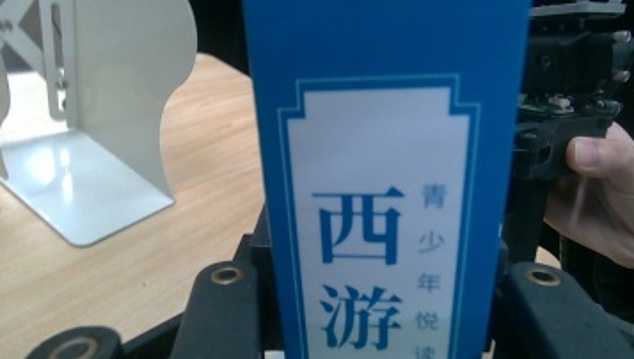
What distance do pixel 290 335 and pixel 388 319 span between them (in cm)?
1.8

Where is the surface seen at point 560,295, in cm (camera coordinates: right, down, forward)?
(4.2, 2.0, 6.5)

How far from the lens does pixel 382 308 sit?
2.57 inches

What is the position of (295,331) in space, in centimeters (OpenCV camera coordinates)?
(-0.4, 2.8, 6.9)

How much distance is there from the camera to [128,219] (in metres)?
0.302

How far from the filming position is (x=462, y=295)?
0.206 feet

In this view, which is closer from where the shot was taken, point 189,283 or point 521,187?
point 521,187

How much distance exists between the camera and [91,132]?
361mm

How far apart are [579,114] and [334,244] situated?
0.202m

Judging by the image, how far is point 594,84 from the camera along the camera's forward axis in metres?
0.200

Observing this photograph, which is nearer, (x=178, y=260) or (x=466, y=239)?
(x=466, y=239)

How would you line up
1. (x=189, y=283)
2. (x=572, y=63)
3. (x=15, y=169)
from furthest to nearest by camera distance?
(x=15, y=169) > (x=189, y=283) > (x=572, y=63)

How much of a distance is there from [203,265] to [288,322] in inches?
9.49

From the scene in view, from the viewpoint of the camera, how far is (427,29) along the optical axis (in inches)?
1.88

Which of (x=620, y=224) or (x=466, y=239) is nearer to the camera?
(x=466, y=239)

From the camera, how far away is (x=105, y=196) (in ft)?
1.028

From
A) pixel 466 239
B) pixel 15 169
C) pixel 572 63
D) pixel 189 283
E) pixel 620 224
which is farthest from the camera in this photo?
pixel 15 169

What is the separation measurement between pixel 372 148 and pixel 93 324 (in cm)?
25.2

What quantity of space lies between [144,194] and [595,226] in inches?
13.06

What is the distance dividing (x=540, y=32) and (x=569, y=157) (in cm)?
7.3

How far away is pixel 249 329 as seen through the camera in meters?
0.060

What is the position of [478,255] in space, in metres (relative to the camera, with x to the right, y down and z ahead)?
(0.025, 0.012, 0.060)

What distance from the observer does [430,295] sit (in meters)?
0.063
